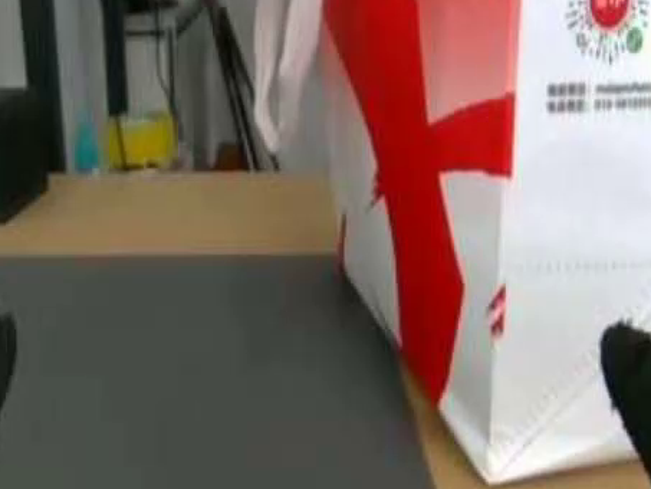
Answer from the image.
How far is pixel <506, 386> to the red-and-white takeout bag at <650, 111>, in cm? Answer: 12.8 centimeters
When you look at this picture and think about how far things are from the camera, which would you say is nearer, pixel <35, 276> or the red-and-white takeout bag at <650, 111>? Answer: The red-and-white takeout bag at <650, 111>
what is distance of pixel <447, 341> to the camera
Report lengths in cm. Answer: 41.2 centimeters
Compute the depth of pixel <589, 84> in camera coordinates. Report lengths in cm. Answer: 37.3 centimeters
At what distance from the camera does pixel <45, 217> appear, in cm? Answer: 75.6 centimeters
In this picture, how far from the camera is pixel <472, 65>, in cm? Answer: 37.4 centimeters
